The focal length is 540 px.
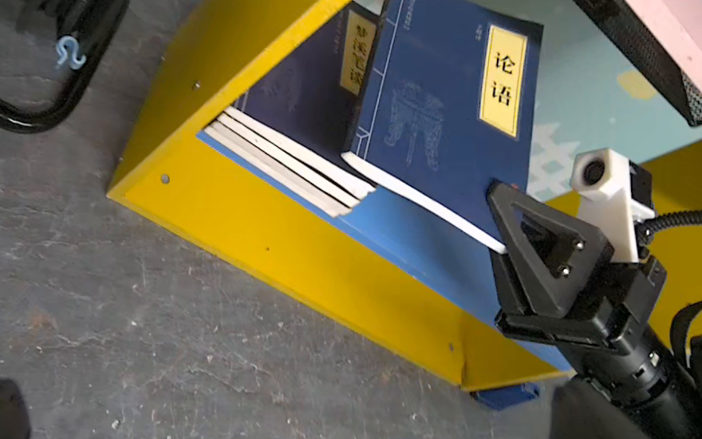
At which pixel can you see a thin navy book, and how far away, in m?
(439, 99), 0.372 m

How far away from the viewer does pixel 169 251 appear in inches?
19.07

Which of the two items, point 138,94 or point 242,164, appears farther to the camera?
point 138,94

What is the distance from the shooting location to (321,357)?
1.918 ft

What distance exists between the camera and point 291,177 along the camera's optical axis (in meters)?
0.402

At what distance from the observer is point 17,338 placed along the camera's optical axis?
0.374 m

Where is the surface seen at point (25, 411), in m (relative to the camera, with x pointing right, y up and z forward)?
(-0.061, -0.033, 0.100)

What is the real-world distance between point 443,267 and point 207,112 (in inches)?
11.14

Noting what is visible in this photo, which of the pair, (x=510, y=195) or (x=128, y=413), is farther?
(x=128, y=413)

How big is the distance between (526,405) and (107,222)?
2.066 feet

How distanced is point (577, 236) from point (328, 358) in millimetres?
299

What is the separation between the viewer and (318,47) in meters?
0.412

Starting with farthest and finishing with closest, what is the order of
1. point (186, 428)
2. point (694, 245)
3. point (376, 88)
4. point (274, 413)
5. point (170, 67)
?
point (694, 245), point (274, 413), point (170, 67), point (186, 428), point (376, 88)

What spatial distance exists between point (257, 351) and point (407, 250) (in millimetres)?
167

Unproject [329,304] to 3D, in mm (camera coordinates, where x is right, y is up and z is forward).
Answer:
(-28, -80, 603)

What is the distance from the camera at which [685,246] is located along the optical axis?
0.612 meters

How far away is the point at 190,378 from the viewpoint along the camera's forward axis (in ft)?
1.533

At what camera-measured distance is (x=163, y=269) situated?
47.6 centimetres
